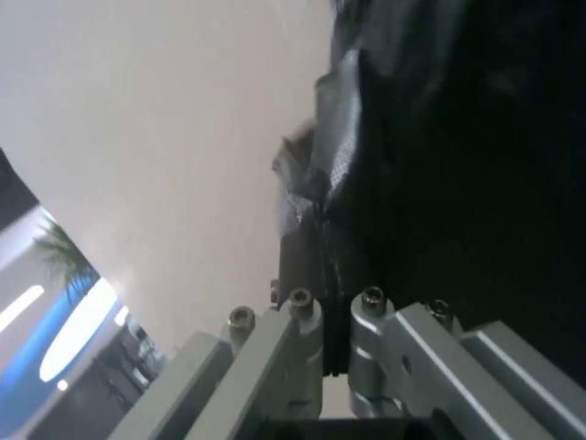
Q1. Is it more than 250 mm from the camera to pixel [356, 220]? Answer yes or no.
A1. no

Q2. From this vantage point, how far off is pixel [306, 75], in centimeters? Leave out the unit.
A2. 25.8

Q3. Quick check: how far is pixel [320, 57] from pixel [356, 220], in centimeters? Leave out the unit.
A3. 14.4

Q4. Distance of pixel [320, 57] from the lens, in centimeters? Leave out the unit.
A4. 24.0

